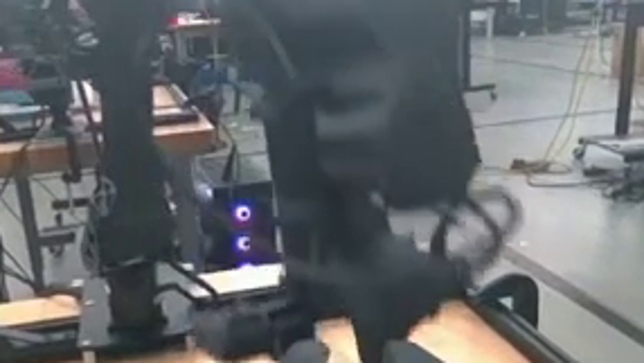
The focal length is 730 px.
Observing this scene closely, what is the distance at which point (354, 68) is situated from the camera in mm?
416

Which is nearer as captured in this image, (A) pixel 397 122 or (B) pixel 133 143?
(A) pixel 397 122

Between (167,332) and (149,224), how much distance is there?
122 millimetres

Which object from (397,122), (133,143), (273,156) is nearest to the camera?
(397,122)

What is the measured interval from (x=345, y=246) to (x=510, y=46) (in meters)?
5.573

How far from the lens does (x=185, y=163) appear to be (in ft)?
7.050

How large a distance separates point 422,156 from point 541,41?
221.90 inches

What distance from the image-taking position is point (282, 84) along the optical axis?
414 mm

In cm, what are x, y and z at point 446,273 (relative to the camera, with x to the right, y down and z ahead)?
(7.0, 5.3, 41.1)

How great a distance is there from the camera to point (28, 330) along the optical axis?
77.2 centimetres

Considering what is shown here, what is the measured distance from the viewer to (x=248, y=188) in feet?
8.837

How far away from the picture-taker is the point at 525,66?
566.3cm

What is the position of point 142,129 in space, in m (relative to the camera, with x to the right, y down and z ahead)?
(-0.167, -0.047, 0.679)

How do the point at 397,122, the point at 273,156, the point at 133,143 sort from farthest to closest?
the point at 133,143 > the point at 273,156 > the point at 397,122

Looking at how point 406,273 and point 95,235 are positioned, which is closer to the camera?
point 406,273

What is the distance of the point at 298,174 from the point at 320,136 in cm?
3.4

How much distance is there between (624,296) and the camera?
3042 mm

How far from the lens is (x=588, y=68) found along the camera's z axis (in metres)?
5.460

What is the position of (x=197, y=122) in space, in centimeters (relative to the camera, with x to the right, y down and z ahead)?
(-34.3, -15.6, 199.9)

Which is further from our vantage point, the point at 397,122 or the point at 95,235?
the point at 95,235

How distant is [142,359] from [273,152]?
397 mm

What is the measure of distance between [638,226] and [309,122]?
3874mm

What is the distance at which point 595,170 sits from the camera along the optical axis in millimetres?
4462
